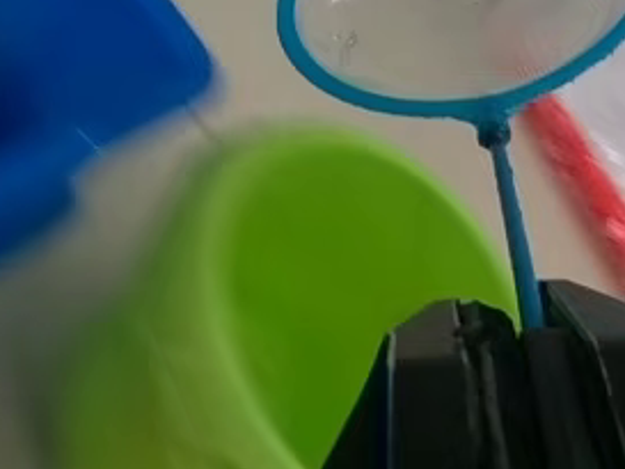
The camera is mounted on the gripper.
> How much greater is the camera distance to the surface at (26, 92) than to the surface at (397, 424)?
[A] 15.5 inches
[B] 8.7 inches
[B] 8.7 inches
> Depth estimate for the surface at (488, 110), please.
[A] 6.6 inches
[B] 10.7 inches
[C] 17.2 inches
[A] 6.6 inches
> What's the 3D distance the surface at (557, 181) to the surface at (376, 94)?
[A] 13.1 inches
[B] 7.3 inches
[A] 13.1 inches
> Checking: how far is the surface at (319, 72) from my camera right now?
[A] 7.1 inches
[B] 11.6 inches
[A] 7.1 inches
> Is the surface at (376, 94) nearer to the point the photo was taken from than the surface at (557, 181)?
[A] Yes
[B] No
[A] Yes
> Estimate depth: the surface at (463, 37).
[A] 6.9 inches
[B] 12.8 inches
[A] 6.9 inches
